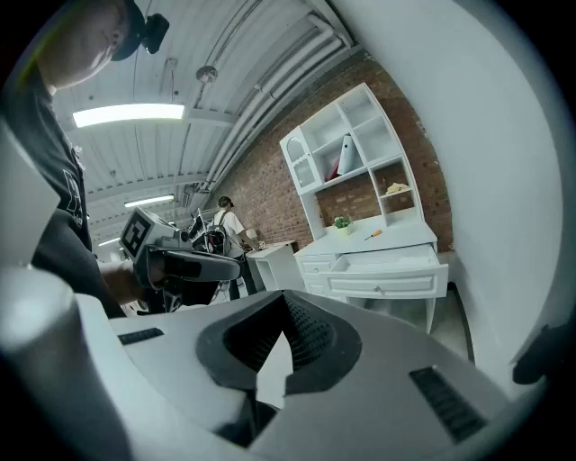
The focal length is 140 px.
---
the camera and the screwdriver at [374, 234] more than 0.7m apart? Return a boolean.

True

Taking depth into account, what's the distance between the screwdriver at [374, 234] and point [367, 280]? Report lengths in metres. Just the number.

0.486

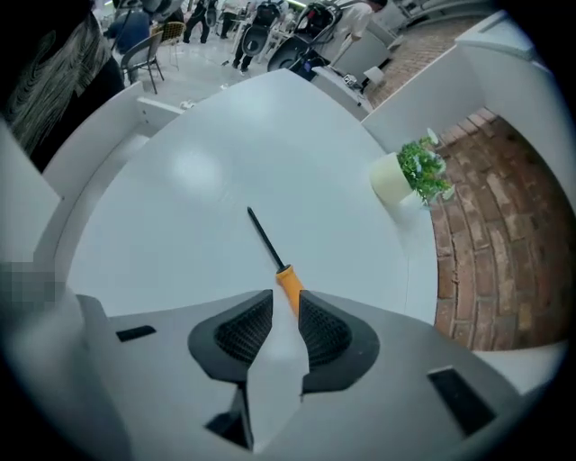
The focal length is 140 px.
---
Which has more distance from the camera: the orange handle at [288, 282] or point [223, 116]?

point [223, 116]

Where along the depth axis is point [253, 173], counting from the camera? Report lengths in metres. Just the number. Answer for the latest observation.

0.161

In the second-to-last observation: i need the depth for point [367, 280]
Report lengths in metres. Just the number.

0.541

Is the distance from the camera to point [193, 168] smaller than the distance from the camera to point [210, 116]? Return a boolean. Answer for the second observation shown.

True

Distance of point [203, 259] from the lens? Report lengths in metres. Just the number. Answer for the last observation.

0.115

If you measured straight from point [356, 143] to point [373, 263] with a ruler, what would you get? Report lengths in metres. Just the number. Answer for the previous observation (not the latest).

0.917

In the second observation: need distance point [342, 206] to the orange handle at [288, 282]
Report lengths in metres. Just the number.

0.154

